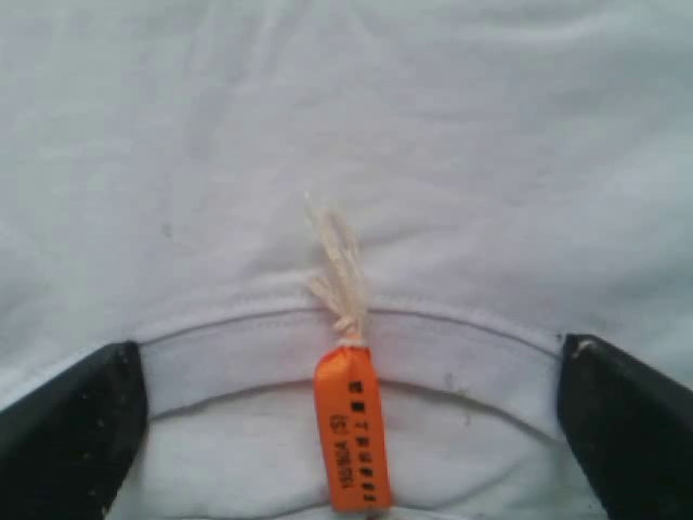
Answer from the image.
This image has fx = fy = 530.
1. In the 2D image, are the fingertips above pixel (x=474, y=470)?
Yes.
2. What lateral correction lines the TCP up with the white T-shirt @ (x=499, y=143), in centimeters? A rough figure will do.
Right 3 centimeters.
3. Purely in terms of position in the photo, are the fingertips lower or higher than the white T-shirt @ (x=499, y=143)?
Lower.
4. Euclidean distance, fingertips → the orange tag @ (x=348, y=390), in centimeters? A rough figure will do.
1 centimeter.
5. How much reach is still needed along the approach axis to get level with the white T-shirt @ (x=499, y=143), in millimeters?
15 millimeters.
